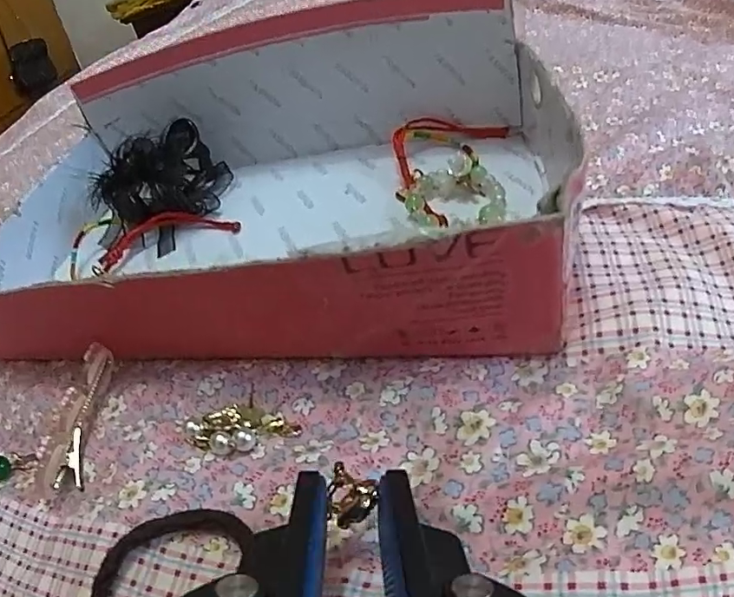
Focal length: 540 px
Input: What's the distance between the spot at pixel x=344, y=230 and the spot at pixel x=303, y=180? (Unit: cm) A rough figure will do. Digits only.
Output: 6
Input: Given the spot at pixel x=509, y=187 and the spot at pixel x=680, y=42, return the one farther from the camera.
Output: spot at pixel x=680, y=42
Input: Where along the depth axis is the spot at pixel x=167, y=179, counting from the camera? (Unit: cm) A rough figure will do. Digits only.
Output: 26
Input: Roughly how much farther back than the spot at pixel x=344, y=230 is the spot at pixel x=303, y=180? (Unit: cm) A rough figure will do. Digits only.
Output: 5
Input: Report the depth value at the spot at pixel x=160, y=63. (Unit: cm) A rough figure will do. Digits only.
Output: 28
